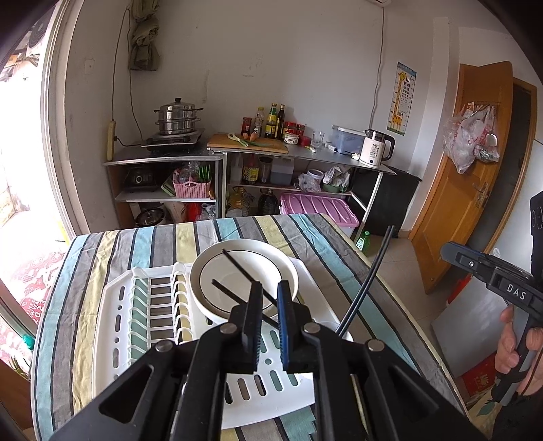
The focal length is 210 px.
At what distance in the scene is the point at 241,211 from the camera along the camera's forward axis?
1485 millimetres

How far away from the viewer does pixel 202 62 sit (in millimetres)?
1023

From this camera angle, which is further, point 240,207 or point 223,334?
point 240,207

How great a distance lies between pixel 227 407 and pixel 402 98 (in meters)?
2.137

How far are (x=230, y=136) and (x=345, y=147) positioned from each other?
781 millimetres

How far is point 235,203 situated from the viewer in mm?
1443

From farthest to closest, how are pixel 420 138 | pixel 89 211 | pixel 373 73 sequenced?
1. pixel 420 138
2. pixel 373 73
3. pixel 89 211

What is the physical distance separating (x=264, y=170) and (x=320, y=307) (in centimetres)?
126.2

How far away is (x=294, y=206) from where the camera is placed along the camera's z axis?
1.424 m

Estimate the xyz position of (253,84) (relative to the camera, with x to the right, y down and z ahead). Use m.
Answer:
(-0.101, -1.027, 1.179)

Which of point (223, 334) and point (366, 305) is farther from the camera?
point (366, 305)

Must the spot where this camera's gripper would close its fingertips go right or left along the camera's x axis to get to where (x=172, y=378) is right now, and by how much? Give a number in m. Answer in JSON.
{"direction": "left", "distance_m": 0.033}

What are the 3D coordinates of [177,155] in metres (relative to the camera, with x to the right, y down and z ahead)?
(-0.476, -0.407, 0.967)

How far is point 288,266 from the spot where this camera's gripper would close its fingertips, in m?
0.185

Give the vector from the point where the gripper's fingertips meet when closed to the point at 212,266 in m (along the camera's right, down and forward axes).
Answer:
(-0.082, 0.015, 0.171)

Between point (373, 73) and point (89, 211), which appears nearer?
point (89, 211)

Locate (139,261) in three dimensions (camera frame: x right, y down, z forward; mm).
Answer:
(-266, 58, 371)

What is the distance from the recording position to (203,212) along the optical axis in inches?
54.97

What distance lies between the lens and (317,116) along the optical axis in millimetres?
1349

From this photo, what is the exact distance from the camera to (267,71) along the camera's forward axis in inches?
44.47

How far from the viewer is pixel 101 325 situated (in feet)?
0.761

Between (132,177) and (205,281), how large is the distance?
1192 millimetres

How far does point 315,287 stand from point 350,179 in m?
1.445

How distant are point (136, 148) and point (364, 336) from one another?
144.9cm

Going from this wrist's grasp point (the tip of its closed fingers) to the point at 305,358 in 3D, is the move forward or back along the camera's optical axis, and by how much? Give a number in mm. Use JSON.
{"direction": "back", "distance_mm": 65}

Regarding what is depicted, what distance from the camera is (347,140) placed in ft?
4.192

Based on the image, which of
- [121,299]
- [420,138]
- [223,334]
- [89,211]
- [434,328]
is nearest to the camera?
[223,334]
